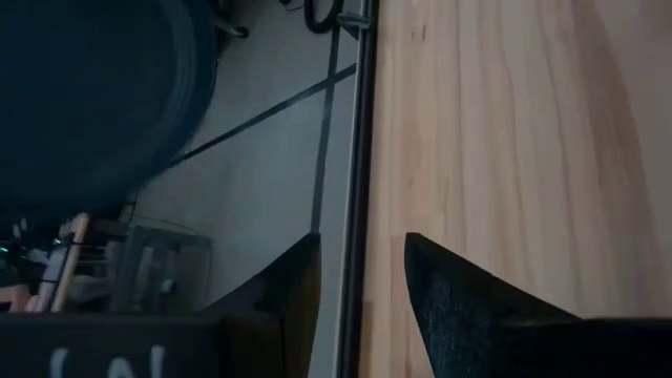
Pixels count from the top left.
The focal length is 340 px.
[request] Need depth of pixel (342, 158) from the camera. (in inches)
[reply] Seen from the camera, pixel (342, 158) lies at a depth of 73.1 in.
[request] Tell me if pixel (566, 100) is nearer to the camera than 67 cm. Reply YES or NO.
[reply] YES
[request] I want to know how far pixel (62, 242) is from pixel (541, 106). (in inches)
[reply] A straight line from pixel (62, 242) to pixel (541, 106) would be 107.8 in long.
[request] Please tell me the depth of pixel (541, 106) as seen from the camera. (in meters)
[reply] Along the camera's viewing axis, pixel (541, 106) is 0.330 m out.
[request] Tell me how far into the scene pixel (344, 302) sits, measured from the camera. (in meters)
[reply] Relative to the camera, pixel (344, 302) sits at a depth of 0.419 m.
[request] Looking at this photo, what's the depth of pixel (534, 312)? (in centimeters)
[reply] From the viewpoint of this photo, pixel (534, 312) is 5.9 cm away.
